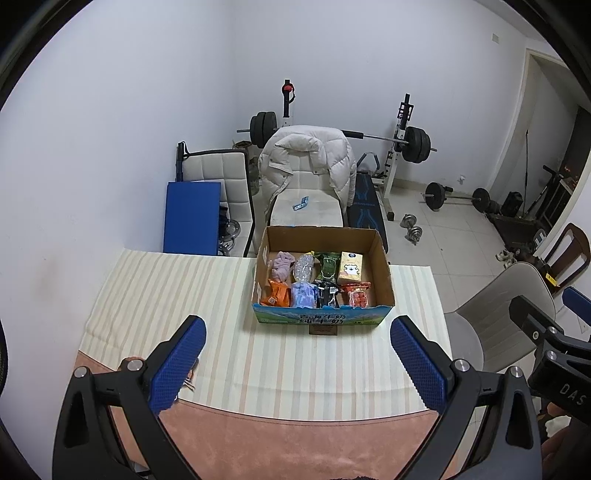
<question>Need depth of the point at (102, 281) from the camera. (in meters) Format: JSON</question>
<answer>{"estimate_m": 0.607}</answer>
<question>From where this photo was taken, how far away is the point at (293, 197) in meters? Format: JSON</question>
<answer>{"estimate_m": 1.403}</answer>
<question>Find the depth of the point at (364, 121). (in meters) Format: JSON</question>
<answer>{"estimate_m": 1.777}</answer>
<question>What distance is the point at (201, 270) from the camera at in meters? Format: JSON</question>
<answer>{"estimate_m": 0.677}</answer>
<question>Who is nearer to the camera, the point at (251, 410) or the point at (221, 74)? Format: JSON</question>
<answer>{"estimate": "point at (251, 410)"}</answer>
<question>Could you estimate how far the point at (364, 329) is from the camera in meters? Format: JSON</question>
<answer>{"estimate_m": 0.554}</answer>
